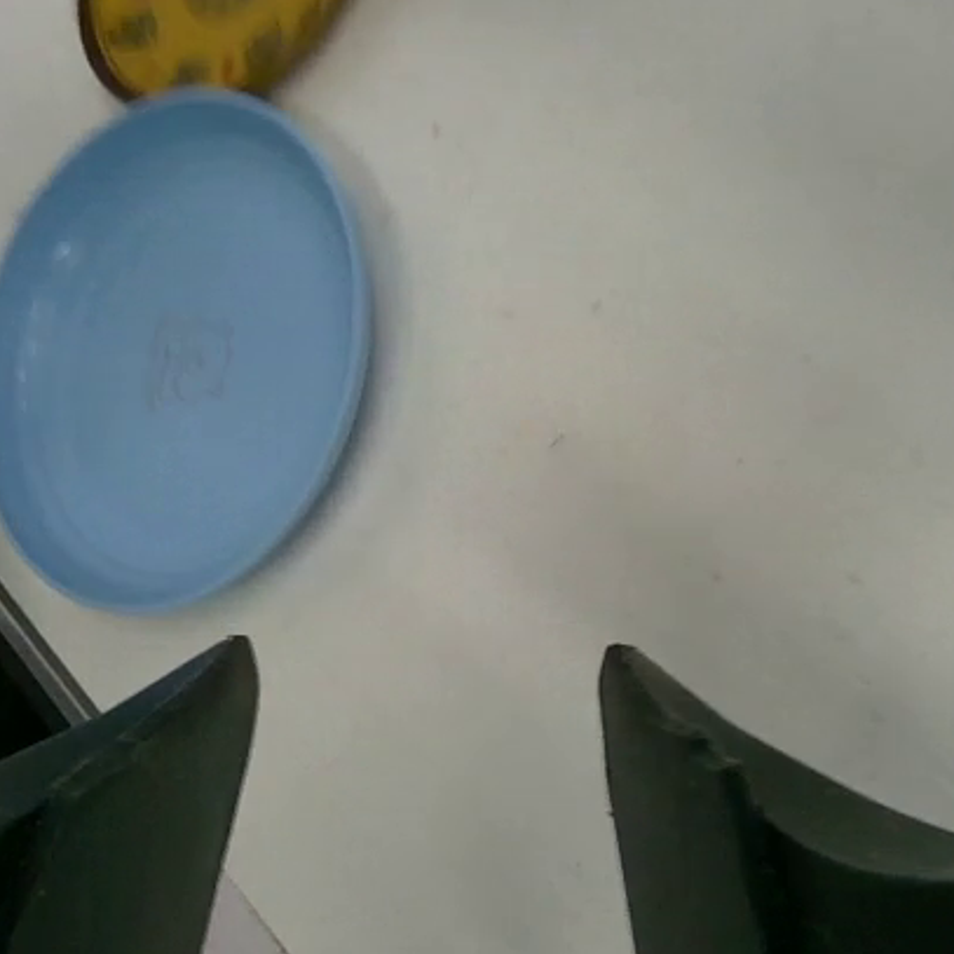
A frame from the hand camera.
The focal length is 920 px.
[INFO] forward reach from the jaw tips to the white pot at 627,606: White pot not visible
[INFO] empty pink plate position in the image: Not found
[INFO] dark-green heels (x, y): Not visible
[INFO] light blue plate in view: YES
